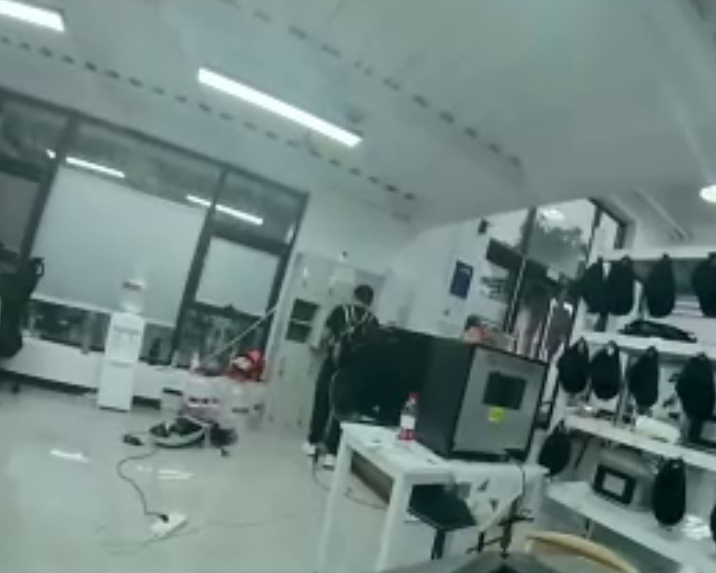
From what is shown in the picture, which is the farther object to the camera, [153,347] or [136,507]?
[153,347]

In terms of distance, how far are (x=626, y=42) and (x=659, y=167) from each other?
1.143 metres

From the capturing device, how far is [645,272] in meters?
1.596

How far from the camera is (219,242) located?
4.558m

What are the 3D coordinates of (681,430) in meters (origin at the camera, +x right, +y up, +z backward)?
(1.256, -0.554, -1.246)

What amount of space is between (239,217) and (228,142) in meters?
0.763

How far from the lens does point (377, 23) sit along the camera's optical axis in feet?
7.674

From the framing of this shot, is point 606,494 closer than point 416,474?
No

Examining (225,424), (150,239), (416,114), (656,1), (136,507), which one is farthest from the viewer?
(150,239)

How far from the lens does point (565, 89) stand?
7.271 ft

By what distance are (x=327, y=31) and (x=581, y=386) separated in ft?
8.369

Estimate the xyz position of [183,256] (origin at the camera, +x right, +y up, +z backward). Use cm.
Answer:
(-178.2, 33.0, -442.9)

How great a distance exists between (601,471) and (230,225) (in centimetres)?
416.3

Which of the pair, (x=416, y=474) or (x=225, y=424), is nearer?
(x=416, y=474)

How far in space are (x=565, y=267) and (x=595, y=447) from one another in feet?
16.999

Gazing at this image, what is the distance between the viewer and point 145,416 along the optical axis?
3648 mm

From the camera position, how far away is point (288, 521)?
2.269m

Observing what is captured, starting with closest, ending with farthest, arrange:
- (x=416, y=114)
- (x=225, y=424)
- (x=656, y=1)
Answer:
(x=656, y=1) < (x=416, y=114) < (x=225, y=424)

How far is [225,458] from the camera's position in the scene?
3.126m

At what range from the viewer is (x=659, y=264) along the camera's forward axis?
4.783ft

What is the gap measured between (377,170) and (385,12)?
2.265 meters

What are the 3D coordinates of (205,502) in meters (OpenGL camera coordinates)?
(-0.952, -1.214, -2.317)

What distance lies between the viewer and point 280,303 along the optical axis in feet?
14.900
